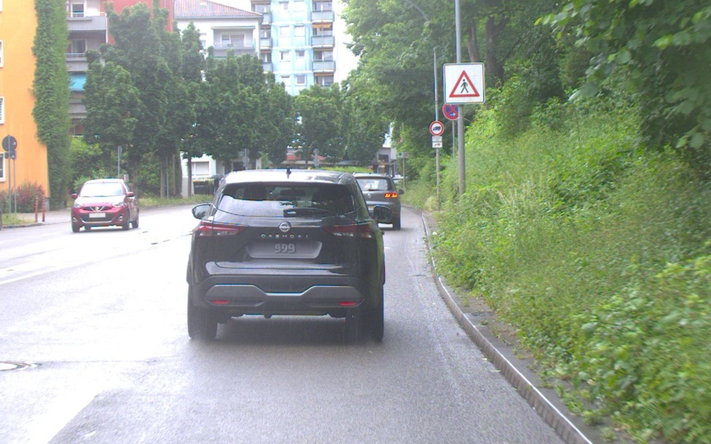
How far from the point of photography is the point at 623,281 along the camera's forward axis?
12671 mm

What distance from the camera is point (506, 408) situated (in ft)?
40.9

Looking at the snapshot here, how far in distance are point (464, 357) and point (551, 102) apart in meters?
26.2

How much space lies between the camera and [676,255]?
1237cm

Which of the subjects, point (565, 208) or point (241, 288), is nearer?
point (241, 288)

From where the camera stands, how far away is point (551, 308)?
15.3m

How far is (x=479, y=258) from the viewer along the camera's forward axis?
2429cm

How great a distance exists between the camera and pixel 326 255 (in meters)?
16.0

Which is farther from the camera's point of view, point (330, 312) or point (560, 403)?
point (330, 312)

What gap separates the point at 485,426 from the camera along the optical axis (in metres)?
11.4

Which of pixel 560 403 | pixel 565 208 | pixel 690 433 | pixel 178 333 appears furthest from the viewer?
pixel 565 208

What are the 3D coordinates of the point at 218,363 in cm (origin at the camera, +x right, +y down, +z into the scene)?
(-113, 116, 1522)

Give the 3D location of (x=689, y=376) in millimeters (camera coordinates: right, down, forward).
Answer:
(1629, 750, 9105)

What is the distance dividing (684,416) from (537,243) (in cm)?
1119

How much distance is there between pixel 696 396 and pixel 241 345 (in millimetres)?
8677

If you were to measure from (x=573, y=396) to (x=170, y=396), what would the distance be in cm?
287

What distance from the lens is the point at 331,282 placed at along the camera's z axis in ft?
52.6

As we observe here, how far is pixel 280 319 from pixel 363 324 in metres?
0.72

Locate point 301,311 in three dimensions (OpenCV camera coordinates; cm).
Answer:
(-46, 77, 1604)

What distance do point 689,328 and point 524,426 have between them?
8.08ft

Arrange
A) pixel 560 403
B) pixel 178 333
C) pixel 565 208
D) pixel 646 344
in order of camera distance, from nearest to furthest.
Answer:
pixel 646 344, pixel 560 403, pixel 178 333, pixel 565 208

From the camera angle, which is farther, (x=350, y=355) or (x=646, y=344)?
(x=350, y=355)

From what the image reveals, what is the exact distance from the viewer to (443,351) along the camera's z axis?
54.3 ft
